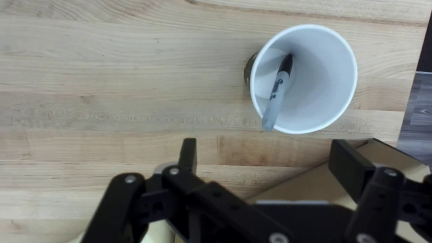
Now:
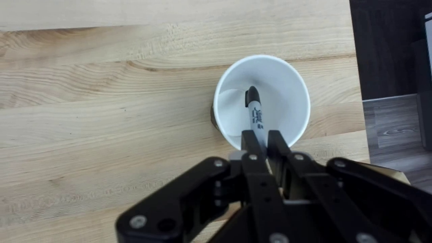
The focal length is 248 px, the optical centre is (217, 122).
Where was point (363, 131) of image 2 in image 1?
[403, 112]
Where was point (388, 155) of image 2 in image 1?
[417, 133]
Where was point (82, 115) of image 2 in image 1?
[115, 38]
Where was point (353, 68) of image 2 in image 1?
[417, 40]
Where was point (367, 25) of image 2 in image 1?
out of view
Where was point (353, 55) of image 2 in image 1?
[423, 25]
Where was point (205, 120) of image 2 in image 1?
[236, 68]
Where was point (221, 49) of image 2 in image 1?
out of view
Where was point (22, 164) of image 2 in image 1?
[57, 76]
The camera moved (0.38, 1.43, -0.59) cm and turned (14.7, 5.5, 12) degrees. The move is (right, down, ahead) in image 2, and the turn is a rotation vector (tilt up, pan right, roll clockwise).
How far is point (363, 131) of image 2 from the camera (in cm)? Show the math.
In image 1: (403, 112)
Lens distortion: small
Without the rotation = (403, 112) rotated by (-14.7, -5.5, -12) degrees = (370, 140)
Shift in y = 140 - 131 = 9 px, too small to triangulate
Depth ≈ 35.5 cm
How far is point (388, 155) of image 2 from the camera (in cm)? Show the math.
In image 1: (417, 133)
Lens distortion: small
Without the rotation = (417, 133) rotated by (-14.7, -5.5, -12) degrees = (389, 157)
Shift in y = 157 - 155 = 2 px, too small to triangulate
Depth ≈ 137.7 cm
